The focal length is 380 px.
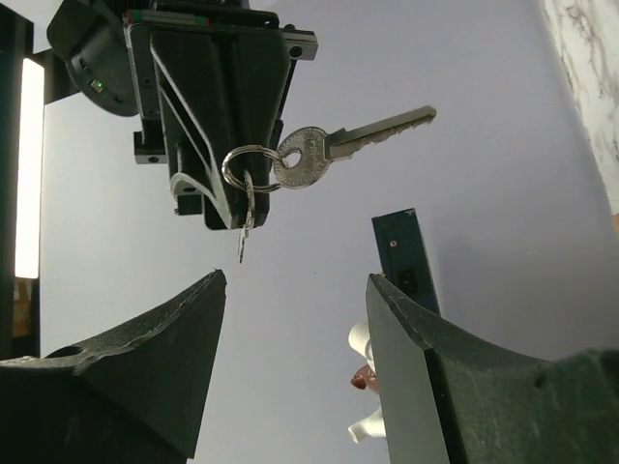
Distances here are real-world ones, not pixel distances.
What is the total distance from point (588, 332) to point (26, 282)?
6.674ft

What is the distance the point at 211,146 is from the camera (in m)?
0.13

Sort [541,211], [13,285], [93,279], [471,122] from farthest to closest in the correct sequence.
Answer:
1. [13,285]
2. [93,279]
3. [471,122]
4. [541,211]

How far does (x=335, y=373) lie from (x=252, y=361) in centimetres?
16.6

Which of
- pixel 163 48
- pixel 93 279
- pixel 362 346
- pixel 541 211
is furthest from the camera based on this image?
pixel 93 279

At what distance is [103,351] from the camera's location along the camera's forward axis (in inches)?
2.95

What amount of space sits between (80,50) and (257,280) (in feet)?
1.86

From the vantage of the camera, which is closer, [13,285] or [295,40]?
[295,40]

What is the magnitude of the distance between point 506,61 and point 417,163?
0.24 meters

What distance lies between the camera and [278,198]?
30.48 inches

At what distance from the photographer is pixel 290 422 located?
2.287 feet

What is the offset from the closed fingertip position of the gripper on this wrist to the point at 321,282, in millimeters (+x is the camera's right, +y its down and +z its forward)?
(24, 68, 569)

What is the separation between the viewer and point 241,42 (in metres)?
0.15

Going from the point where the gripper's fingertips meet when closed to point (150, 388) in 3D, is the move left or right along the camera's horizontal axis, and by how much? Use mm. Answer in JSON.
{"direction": "left", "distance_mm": 27}

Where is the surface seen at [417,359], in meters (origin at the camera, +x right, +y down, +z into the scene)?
(0.022, 0.025, 0.078)

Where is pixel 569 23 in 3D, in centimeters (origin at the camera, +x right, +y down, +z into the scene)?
(38.2, -31.7, 55.7)

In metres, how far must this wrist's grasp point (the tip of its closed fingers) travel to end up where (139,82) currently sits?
0.11

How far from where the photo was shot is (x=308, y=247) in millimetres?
737

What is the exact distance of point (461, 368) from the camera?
6.0 cm

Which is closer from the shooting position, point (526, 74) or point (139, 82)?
point (139, 82)

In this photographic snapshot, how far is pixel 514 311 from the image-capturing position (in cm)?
60.7

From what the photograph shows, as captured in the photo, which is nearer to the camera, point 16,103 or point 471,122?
point 471,122

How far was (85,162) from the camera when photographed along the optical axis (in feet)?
3.16

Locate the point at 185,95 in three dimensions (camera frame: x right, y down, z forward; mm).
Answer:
(-44, -49, 132)

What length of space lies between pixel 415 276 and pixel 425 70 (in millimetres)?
509

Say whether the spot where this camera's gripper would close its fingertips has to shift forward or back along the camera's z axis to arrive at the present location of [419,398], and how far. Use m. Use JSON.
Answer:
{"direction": "back", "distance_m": 0.072}
